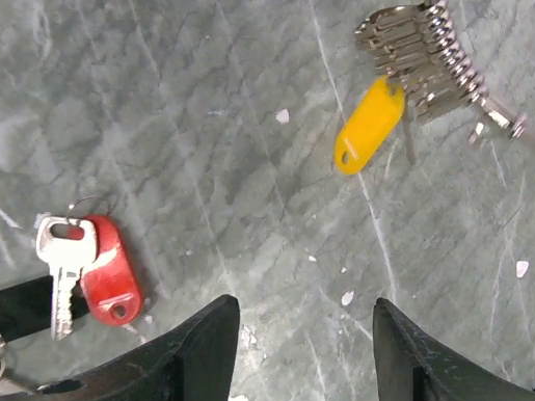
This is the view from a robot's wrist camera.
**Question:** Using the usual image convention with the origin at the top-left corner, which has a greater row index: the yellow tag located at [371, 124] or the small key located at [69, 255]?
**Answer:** The small key.

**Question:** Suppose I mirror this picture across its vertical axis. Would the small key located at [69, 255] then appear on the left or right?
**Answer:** Right.

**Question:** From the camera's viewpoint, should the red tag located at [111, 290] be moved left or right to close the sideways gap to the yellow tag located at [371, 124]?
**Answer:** Right.

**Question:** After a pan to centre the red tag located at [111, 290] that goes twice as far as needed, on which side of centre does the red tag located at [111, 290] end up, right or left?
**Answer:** Right.

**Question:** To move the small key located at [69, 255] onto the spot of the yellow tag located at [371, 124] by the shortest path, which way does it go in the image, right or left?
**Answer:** Right.

